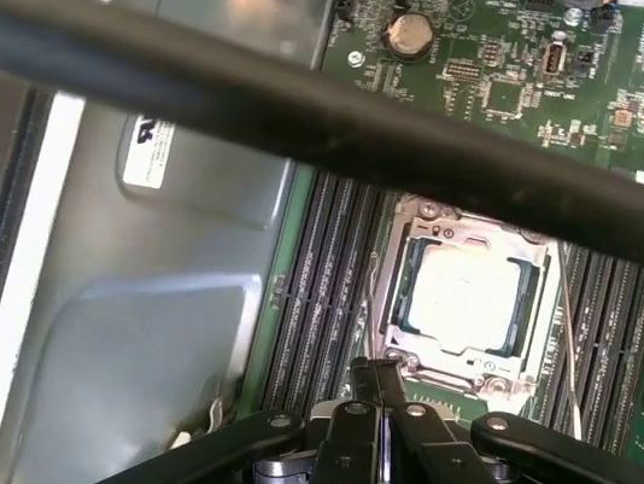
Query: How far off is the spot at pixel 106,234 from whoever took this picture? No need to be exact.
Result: approx. 0.12 metres
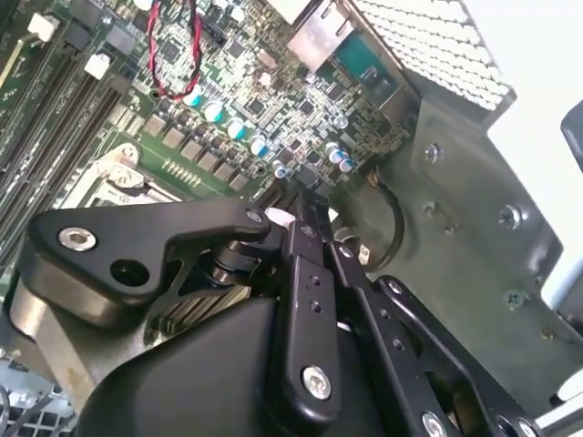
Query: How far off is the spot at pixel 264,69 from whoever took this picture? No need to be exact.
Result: approx. 0.17 metres
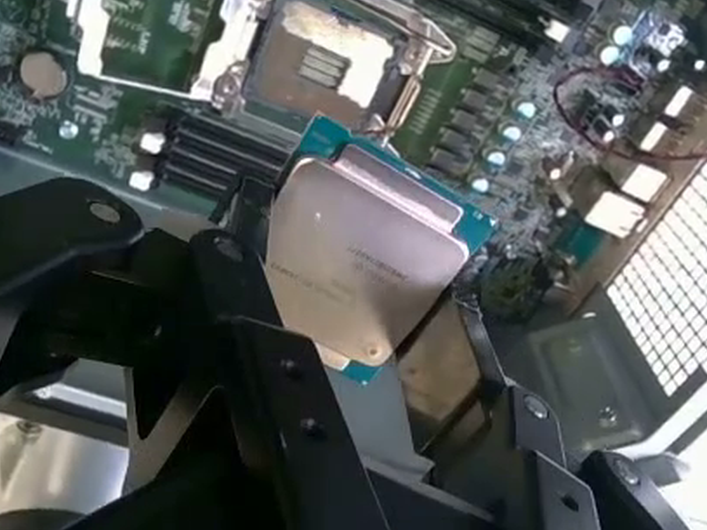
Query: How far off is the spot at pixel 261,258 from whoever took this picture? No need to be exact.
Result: approx. 0.12 metres
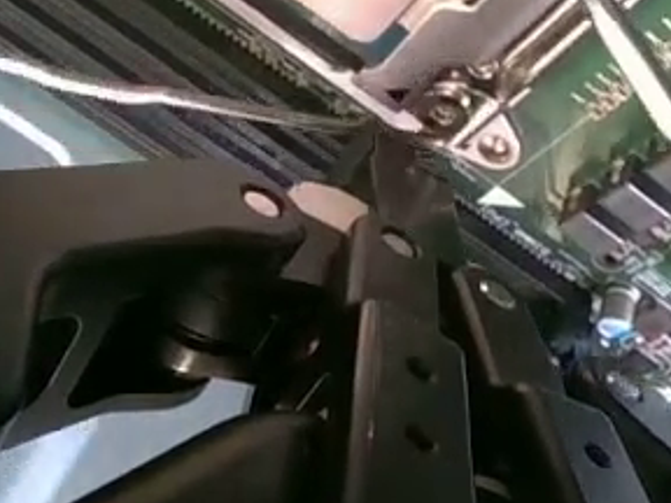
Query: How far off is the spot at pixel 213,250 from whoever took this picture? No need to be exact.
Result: approx. 0.10 metres
